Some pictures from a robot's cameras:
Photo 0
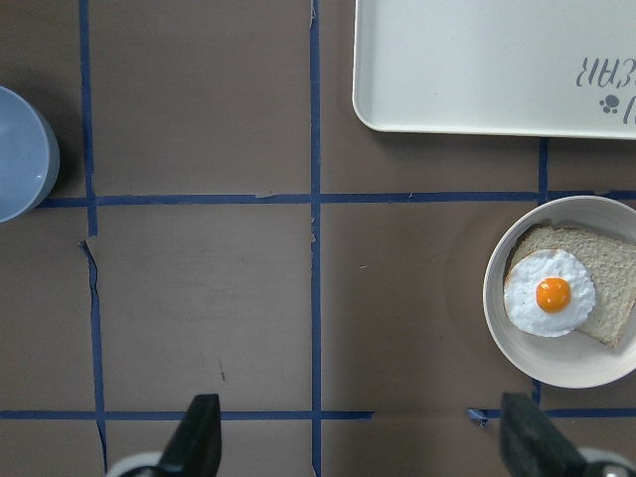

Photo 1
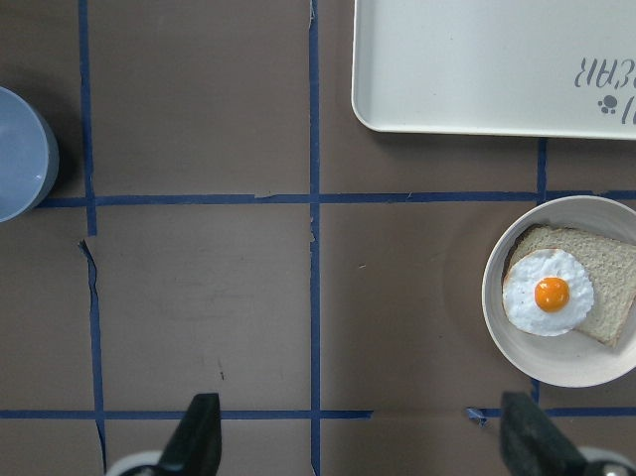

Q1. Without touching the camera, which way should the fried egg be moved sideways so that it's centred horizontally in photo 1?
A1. Left

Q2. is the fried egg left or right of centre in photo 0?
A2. Right

